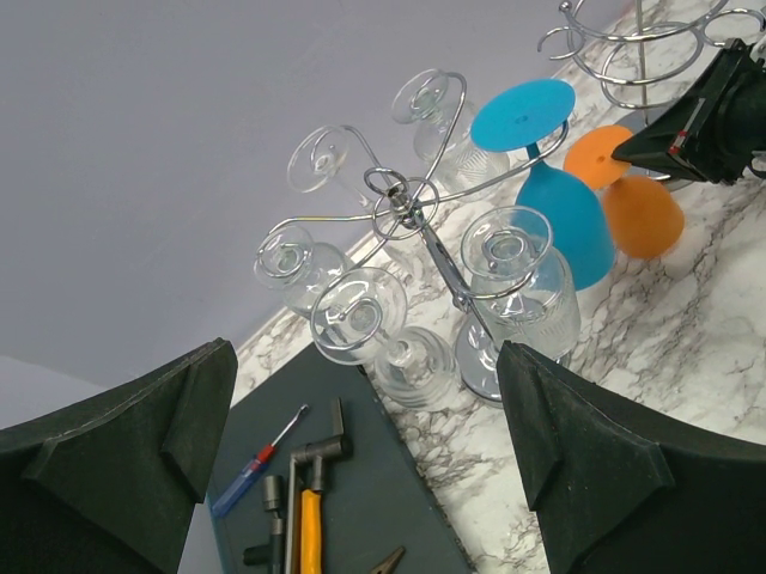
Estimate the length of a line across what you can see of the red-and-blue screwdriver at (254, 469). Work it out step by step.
Actual size: about 19.4 cm
Opposite edges: (216, 515), (308, 405)
Size in pixels = sqrt((308 - 216)^2 + (515 - 405)^2) = 143 px
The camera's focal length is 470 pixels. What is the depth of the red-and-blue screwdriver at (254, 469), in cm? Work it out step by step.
Distance = focal length * actual size / size in pixels = 470 * 19.4 / 143 = 63.8 cm
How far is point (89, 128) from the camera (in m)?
0.54
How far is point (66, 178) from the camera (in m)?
0.56
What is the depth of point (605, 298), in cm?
58.9
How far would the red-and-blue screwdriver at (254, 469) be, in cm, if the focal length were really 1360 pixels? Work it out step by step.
Distance = focal length * actual size / size in pixels = 1360 * 19.4 / 143 = 184.5 cm
